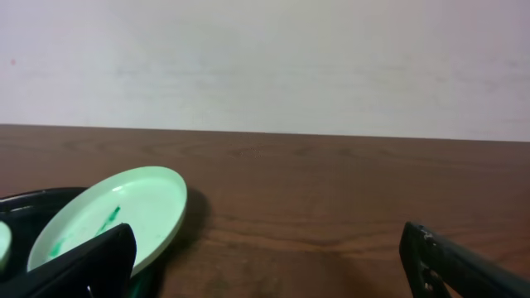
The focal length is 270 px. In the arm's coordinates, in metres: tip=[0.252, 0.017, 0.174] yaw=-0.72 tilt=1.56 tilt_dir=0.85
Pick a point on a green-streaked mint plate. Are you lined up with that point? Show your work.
Green-streaked mint plate: at (137, 203)
Where the gripper would land if lowered vertically: below the image
Error right in the image ~ -0.179 m
Error up in the image ~ 0.226 m
Image right, in the arm's axes = (cos(yaw), sin(yaw)) = (cos(-0.72), sin(-0.72)) = (0.752, -0.659)
Image up, in the arm's axes = (-sin(yaw), cos(yaw)) = (0.659, 0.752)
Move = error right * image right + error up * image up = -0.179 * (0.752, -0.659) + 0.226 * (0.659, 0.752) = (0.014, 0.288) m
Target = tip + move = (0.252, 0.017) + (0.014, 0.288) = (0.266, 0.305) m
Length of the move = sqrt(0.014**2 + 0.288**2) = 0.288 m
Lined up (within 0.02 m)? 0.288 >= 0.02, so no
